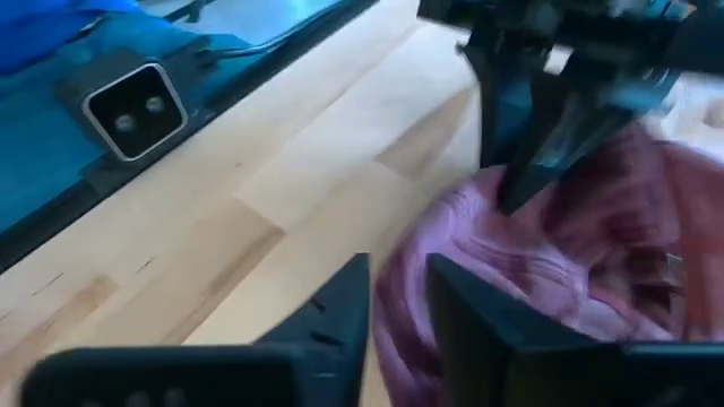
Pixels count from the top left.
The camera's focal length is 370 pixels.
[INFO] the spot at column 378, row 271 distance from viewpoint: 18 cm.
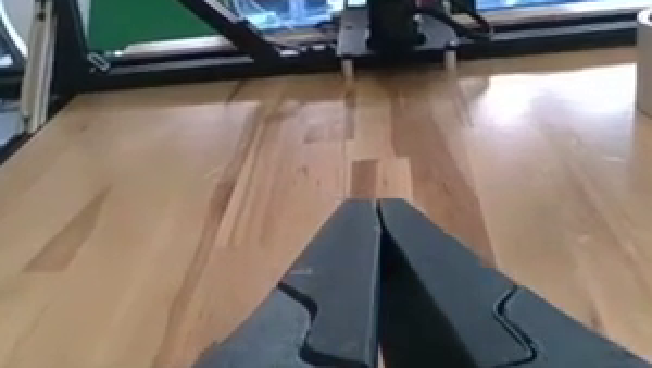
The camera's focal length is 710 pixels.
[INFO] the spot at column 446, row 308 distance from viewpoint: 7 cm.
